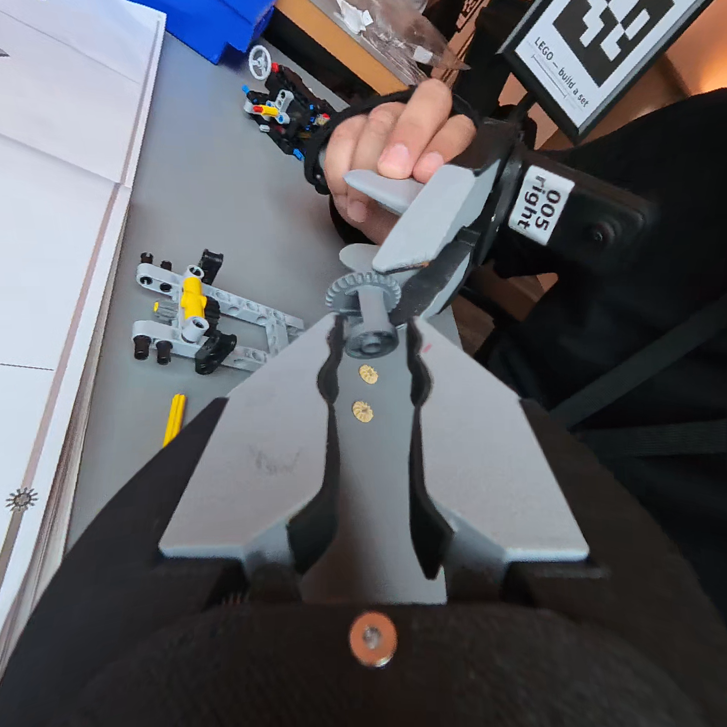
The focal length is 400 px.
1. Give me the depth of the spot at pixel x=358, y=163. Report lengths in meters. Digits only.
0.211
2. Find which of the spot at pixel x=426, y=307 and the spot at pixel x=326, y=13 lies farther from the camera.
spot at pixel x=326, y=13
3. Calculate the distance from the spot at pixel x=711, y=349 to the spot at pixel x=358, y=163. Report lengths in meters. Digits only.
0.235
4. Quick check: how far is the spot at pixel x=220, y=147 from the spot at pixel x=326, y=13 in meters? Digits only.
0.370
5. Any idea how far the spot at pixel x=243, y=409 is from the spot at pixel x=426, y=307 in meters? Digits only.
0.108
